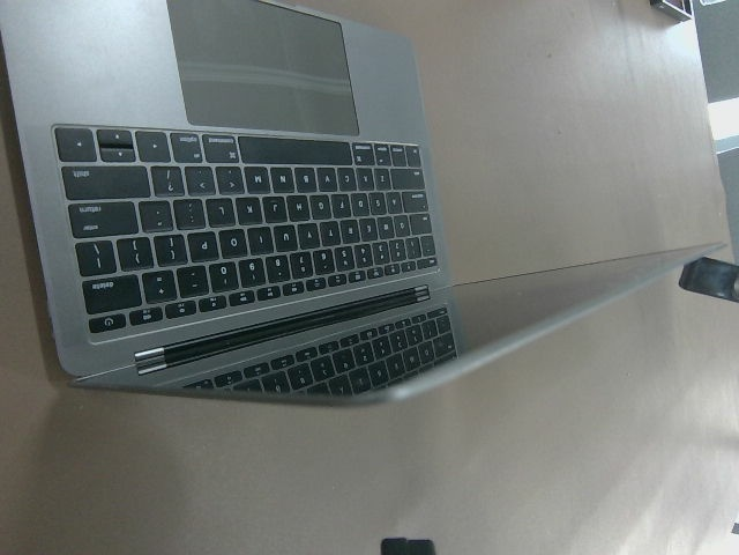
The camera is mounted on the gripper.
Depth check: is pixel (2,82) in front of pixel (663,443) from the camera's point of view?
yes
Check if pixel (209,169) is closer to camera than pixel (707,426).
yes
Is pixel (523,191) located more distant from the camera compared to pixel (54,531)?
yes
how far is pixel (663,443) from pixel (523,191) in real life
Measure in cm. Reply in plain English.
Pixel (523,191) and pixel (663,443) sit about 49.3 centimeters from each other.
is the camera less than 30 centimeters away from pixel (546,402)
no
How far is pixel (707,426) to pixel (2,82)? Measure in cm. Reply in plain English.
Measured in 3D, the distance from pixel (707,426) to pixel (2,82) is 112.7 centimeters.
